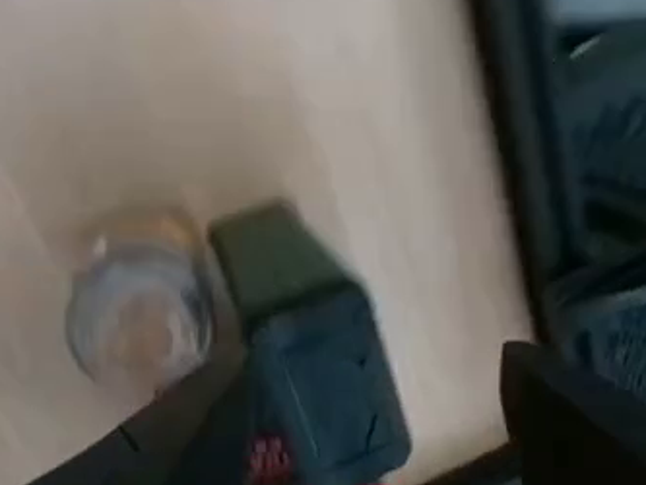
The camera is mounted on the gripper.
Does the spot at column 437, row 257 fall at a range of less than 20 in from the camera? Yes
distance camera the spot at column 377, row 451 158 mm
